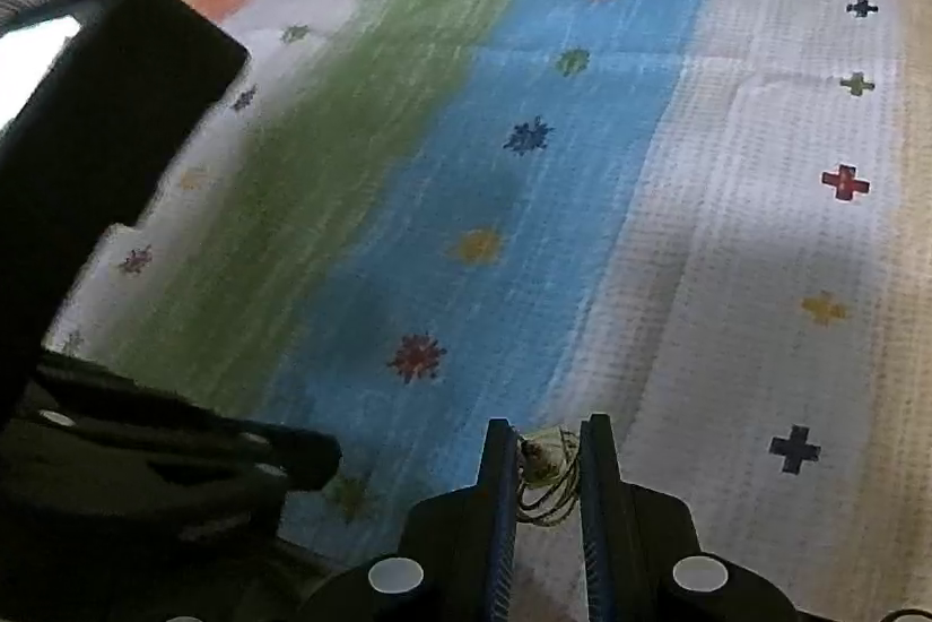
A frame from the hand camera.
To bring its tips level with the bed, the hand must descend 94 millimetres.
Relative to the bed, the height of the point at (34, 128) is 183 millimetres.
